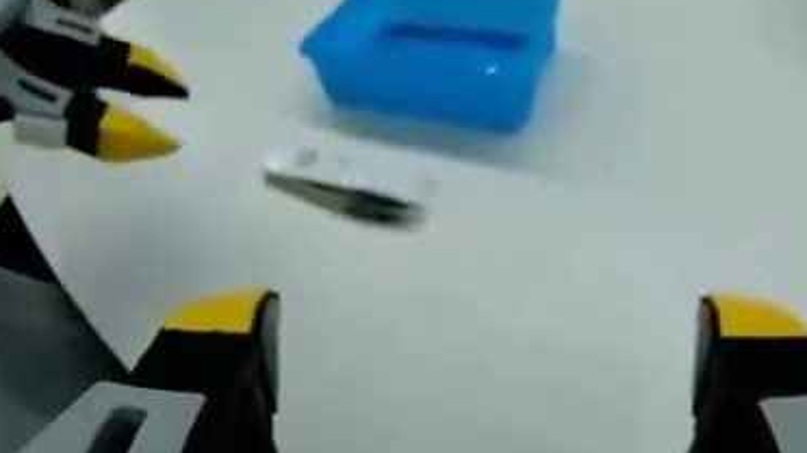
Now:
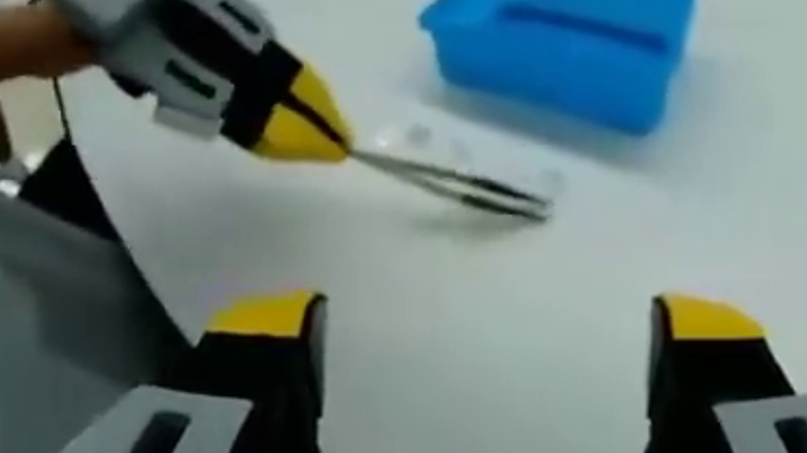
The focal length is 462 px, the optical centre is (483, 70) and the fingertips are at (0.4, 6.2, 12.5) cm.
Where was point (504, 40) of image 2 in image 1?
[382, 58]
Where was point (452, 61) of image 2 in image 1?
[335, 84]
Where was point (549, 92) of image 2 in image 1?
[422, 102]
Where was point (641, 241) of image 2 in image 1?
[516, 232]
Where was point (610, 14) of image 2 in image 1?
[483, 22]
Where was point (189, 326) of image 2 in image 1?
[128, 355]
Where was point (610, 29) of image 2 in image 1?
[484, 37]
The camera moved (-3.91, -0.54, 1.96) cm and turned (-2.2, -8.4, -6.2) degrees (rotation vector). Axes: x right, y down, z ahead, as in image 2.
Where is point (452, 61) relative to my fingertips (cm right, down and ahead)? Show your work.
Same point in image 1: (335, 84)
Lens distortion: too large to triangulate
Depth by eye: about 31.9 cm
Right of the camera = (x - centre x) * depth / focal length = (452 - 483) * 31.9 / 462 = -2.1 cm
Down from the camera = (y - centre y) * depth / focal length = (61 - 70) * 31.9 / 462 = -0.6 cm
Offset = (right, down, depth) - fingertips = (-2.1, -0.6, 31.9) - (0.4, 6.2, 12.5) = (-2.5, -6.8, 19.4) cm
Between the fingers? no
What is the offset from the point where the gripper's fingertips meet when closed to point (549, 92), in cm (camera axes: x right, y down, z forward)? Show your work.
Same point in image 1: (422, 102)
Lens distortion: small
Corrected for the turn = (422, 102) rotated by (2.2, 8.4, 6.2) degrees = (488, 81)
Shift in x = 488 - 549 = -61 px
Pixels from centre = 488 - 483 = 5 px
Depth = (focal length * move right - pixels from centre * move ahead) / shift = (462 * (-3.91) - 5 * 1.96) / (-61) = (-1806.42 - 9.8) / (-61) = -1816.22 / (-61) = 29.8 cm
Right of the camera = (x - centre x) * depth / focal length = (549 - 483) * 29.8 / 462 = 4.3 cm
Down from the camera = (y - centre y) * depth / focal length = (92 - 70) * 29.8 / 462 = 1.4 cm
Offset = (right, down, depth) - fingertips = (4.3, 1.4, 29.8) - (0.4, 6.2, 12.5) = (3.9, -4.8, 17.3) cm
Between the fingers? no
